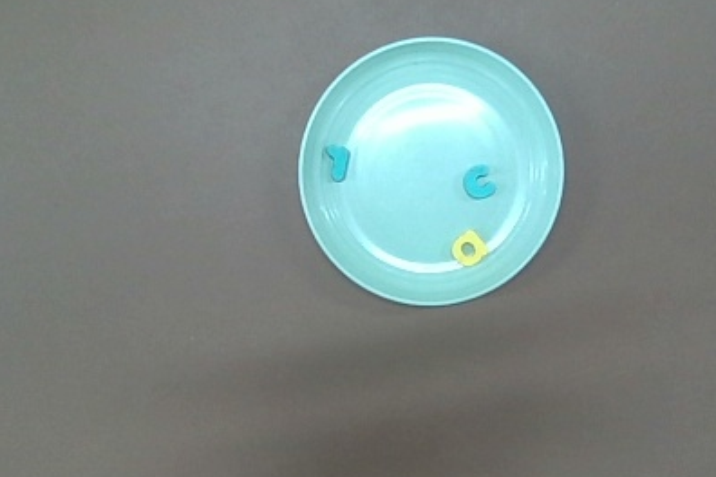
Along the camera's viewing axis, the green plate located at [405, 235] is 54.8 cm out.
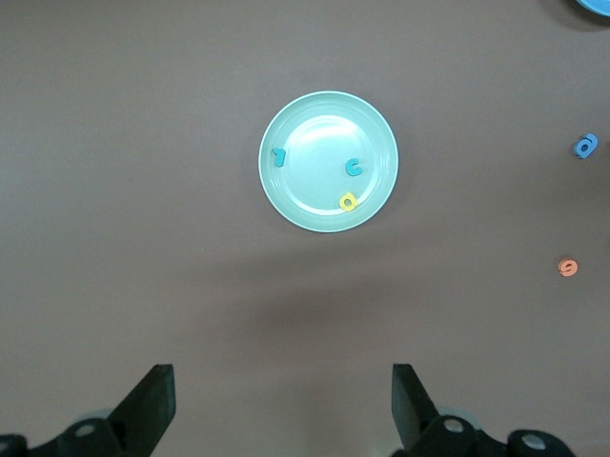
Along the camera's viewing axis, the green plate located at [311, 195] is 54.9 cm out.
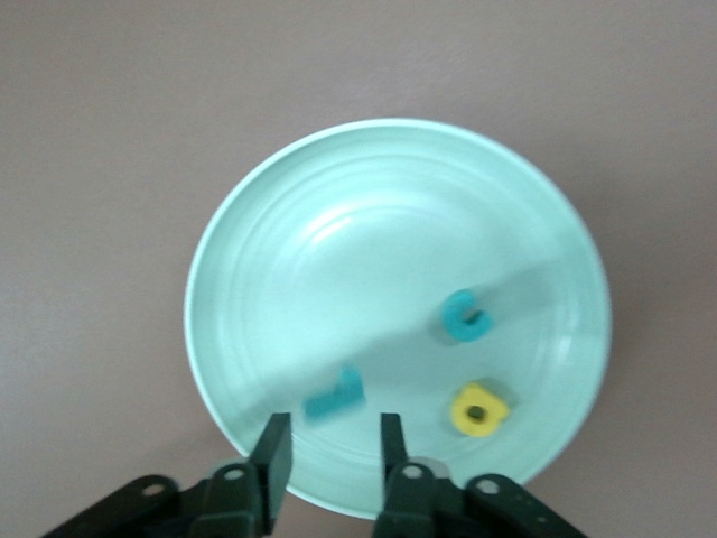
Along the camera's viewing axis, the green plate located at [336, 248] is 21.7 cm out.
